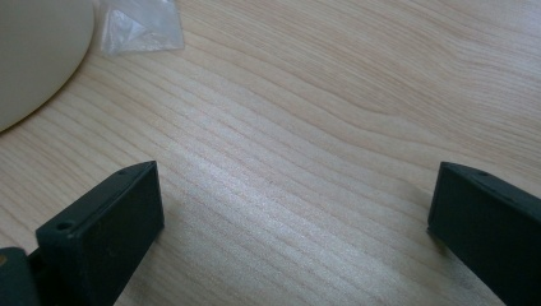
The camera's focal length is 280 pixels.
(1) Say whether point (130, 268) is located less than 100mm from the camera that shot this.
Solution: yep
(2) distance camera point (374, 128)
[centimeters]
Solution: Its depth is about 11.3cm.
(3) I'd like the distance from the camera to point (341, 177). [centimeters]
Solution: I'd say 10.4cm.
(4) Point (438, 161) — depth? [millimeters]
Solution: That's 107mm.
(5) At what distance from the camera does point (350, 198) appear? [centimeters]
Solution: I'd estimate 10.1cm.
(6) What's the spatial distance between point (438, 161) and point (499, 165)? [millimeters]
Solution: The distance is about 23mm.
